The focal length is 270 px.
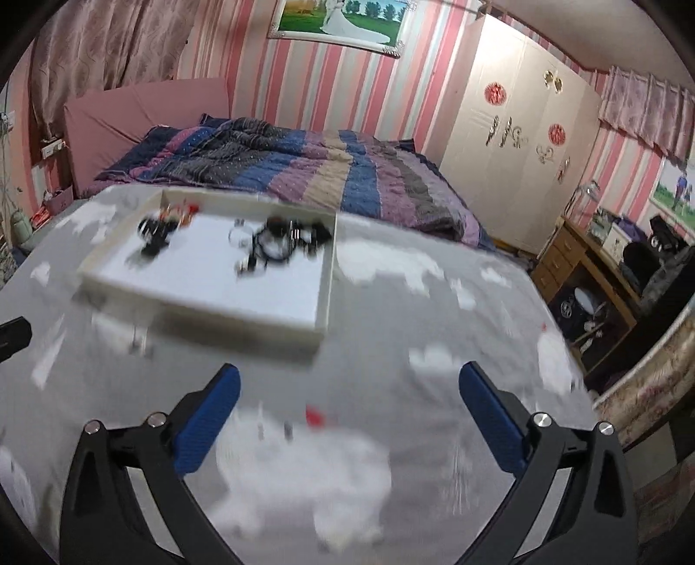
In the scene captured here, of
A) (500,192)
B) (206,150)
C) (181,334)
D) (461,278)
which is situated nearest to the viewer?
(181,334)

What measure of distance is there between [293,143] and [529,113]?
81.33 inches

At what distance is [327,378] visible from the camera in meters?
0.248

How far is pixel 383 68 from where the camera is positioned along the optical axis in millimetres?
1978

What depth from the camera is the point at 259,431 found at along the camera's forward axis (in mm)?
192

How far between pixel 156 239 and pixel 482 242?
121.4 cm

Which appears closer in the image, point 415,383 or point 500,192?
point 415,383

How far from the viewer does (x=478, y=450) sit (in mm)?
213

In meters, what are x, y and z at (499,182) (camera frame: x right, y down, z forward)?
(1.418, -0.964, 2.079)

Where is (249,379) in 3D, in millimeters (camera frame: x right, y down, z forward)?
(-91, 87, 226)

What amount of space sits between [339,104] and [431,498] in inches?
114.75

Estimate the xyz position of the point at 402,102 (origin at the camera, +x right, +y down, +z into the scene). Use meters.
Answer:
(0.546, -1.844, 2.209)

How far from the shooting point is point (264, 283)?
1.054 feet

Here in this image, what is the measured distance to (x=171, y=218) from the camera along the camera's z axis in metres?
0.360

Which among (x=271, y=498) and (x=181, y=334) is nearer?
(x=271, y=498)

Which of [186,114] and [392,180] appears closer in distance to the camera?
[392,180]

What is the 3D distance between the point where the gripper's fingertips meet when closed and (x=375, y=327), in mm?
186

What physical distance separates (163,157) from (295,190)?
0.914 meters

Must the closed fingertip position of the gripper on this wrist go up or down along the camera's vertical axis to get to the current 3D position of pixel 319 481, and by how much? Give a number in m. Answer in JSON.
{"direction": "down", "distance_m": 0.121}

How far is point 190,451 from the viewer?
2.39 inches

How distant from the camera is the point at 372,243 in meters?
0.449

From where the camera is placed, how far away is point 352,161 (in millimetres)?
1527

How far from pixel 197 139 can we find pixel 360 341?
5.389 feet

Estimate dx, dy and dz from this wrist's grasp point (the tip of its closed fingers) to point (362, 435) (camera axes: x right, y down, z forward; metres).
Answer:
(0.011, 0.097, 0.082)

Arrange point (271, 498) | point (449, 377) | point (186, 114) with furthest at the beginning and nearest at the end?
point (186, 114)
point (449, 377)
point (271, 498)

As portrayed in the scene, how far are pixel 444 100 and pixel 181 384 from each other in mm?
2899

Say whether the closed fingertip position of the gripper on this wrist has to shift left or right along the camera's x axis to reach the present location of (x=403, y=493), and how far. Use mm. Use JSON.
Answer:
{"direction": "right", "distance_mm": 47}
